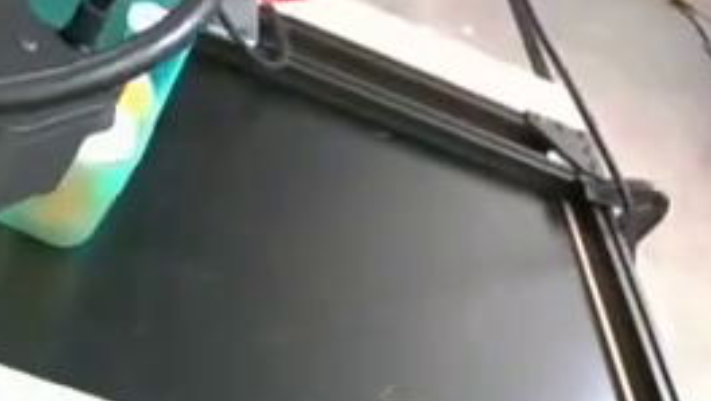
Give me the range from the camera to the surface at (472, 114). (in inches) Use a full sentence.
The distance between the lens and the surface at (472, 114) is 28.6 inches.
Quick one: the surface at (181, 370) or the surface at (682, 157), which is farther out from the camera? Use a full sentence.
Out of the surface at (682, 157) and the surface at (181, 370), the one further from the camera is the surface at (682, 157).
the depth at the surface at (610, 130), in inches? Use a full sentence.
The estimated depth of the surface at (610, 130) from the camera is 118.7 inches.
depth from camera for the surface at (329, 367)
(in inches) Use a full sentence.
The distance between the lens and the surface at (329, 367) is 18.2 inches.
